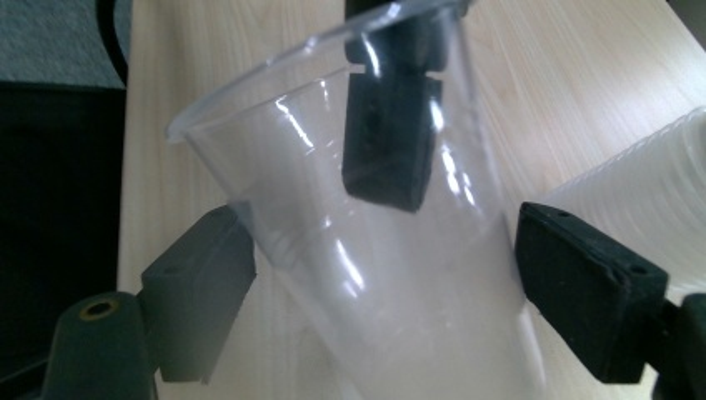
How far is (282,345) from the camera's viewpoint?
0.150 metres

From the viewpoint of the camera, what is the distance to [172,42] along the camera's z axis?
0.204 m

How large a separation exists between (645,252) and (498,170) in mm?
94

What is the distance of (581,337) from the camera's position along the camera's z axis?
7.6 cm

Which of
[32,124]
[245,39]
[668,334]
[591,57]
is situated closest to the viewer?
[668,334]

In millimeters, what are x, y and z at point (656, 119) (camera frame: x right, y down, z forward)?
(279, -75, 327)

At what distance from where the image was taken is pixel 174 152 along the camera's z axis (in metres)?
0.176

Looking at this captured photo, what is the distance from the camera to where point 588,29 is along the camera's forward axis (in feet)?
1.199

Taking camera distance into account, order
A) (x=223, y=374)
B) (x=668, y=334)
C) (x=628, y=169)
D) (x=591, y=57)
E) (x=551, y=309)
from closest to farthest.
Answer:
1. (x=668, y=334)
2. (x=551, y=309)
3. (x=223, y=374)
4. (x=628, y=169)
5. (x=591, y=57)

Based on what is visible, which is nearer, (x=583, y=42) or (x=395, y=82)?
(x=395, y=82)

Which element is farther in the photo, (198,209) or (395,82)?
(198,209)

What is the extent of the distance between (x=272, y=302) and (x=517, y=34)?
309mm

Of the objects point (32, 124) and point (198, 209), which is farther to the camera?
point (32, 124)

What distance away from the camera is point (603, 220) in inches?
6.61

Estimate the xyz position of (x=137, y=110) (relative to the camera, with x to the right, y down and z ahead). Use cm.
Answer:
(-10.7, -4.5, 18.0)

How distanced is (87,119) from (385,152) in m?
0.249

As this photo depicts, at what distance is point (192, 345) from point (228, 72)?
17.6 cm

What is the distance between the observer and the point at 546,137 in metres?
0.265

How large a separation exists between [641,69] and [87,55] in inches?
44.15

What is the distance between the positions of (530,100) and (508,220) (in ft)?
0.385

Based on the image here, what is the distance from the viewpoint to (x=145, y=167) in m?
0.169

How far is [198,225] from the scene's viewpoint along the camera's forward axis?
84mm

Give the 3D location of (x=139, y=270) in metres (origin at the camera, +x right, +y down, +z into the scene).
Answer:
(-0.088, 0.029, 0.150)
